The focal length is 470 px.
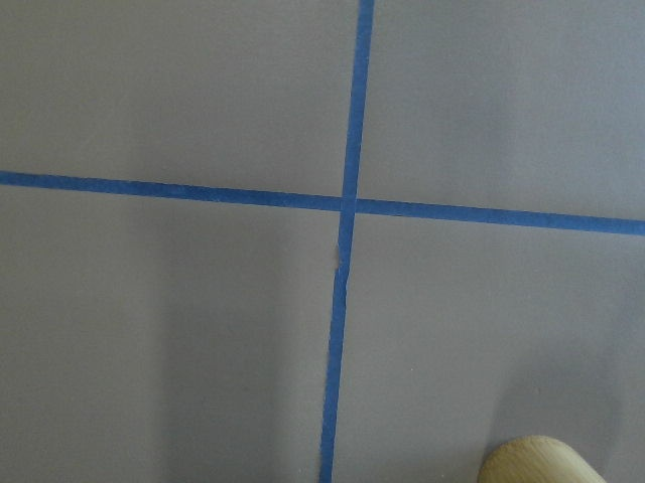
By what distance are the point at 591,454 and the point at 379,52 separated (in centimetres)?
31.7

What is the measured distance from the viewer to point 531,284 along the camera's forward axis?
0.321 meters

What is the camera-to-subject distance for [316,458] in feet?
1.108

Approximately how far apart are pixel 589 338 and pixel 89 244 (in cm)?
35.8

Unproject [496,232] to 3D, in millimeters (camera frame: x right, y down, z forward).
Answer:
(118, -5, 319)

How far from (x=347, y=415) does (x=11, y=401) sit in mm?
251

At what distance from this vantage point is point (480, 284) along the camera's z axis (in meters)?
0.323

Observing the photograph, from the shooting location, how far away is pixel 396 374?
0.330 meters

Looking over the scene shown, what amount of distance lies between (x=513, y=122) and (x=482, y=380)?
0.590 ft

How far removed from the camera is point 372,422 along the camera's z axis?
1.095ft

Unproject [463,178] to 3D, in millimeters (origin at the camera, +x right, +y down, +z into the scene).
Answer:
(95, -42, 318)

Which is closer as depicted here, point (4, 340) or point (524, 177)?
point (524, 177)

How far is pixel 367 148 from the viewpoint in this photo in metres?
0.320

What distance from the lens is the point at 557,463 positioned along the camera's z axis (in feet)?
0.968

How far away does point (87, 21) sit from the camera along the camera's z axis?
0.324 meters

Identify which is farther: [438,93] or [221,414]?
[221,414]

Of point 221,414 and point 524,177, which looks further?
point 221,414

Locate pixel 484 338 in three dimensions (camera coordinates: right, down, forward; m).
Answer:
(0.112, 0.069, 0.325)

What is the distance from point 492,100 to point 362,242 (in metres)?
0.129

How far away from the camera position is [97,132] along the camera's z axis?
1.079 ft

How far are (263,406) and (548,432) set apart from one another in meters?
0.203
